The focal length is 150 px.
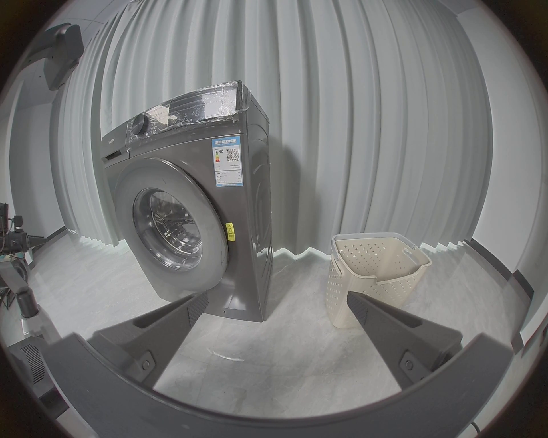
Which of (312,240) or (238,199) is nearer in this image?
(238,199)

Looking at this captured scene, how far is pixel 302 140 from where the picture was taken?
715 mm

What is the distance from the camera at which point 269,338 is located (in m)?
0.514

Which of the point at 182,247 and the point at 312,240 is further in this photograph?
the point at 312,240

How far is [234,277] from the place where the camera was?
0.455m

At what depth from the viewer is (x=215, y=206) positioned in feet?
1.181

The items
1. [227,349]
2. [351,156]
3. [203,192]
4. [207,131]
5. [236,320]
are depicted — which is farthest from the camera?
[351,156]

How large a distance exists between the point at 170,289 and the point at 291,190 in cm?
81.6

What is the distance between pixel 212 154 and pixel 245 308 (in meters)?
0.557

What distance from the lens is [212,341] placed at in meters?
0.486

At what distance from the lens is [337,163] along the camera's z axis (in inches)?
30.41

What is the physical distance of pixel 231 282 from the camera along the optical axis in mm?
468

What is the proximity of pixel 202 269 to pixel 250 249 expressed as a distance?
0.714ft

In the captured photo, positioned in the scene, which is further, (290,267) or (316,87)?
(290,267)

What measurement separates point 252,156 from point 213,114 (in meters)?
0.136

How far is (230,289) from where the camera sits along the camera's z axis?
486 millimetres

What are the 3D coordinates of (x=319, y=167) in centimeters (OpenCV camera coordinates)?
(26.6, -30.0, 81.9)

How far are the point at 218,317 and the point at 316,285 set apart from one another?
544 mm

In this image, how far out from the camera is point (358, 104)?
614mm

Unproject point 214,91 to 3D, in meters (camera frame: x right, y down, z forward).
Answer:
(-0.129, -0.275, 0.242)

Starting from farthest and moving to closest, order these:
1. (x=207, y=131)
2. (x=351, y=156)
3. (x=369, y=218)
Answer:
(x=369, y=218), (x=351, y=156), (x=207, y=131)

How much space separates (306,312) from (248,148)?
2.347ft

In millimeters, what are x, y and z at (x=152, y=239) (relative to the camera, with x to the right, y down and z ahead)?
(-483, 83, 479)
